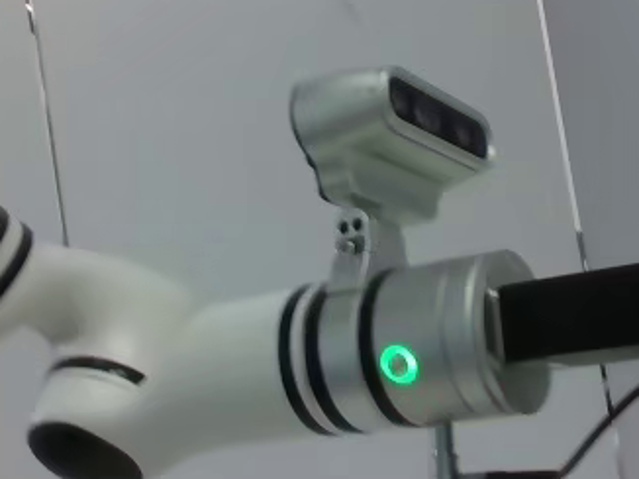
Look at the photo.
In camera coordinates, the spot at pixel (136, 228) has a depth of 852 millimeters.
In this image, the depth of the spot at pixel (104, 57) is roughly 849 millimeters.
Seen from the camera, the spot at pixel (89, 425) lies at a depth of 496 millimeters.
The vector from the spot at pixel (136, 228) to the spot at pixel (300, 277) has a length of 128 millimeters.
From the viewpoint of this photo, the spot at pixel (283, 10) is 891 millimeters away.
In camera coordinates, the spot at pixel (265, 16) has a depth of 886 millimeters.
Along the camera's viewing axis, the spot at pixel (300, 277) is 890 millimeters out.
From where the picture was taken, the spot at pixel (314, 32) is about 897 millimeters away.
